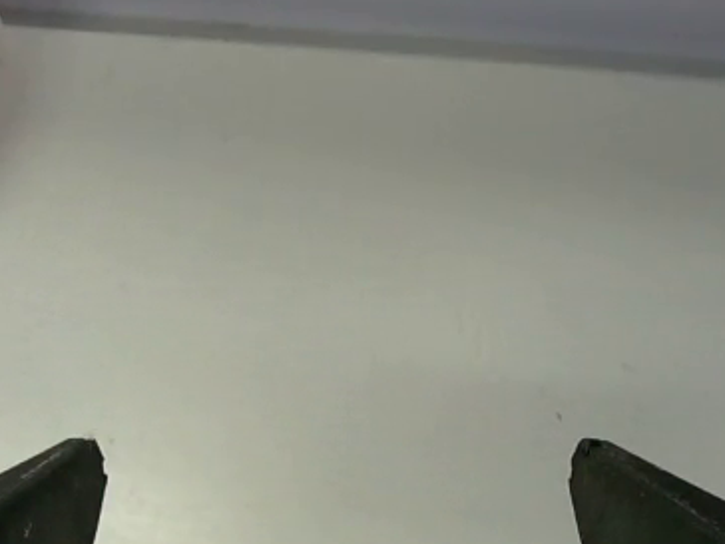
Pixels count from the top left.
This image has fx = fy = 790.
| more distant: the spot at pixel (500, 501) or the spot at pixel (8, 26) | the spot at pixel (8, 26) |
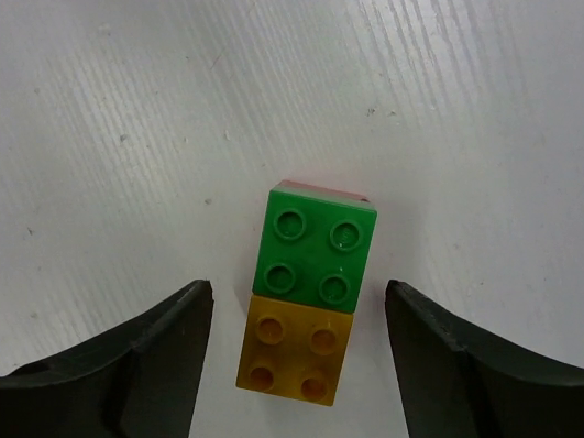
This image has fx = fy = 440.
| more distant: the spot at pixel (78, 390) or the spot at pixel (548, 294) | the spot at pixel (548, 294) |
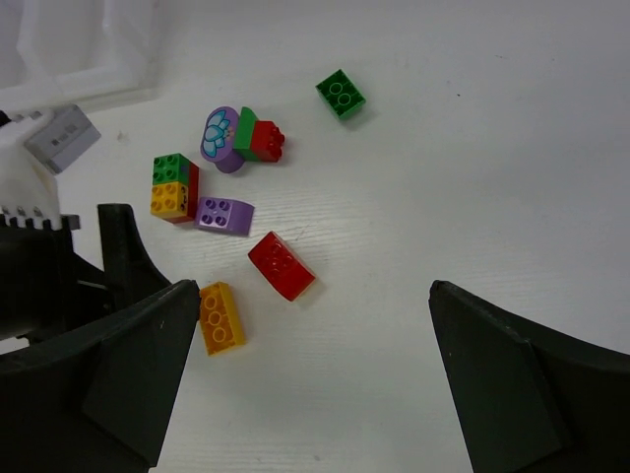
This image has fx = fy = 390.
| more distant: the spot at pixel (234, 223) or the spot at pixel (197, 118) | the spot at pixel (197, 118) |
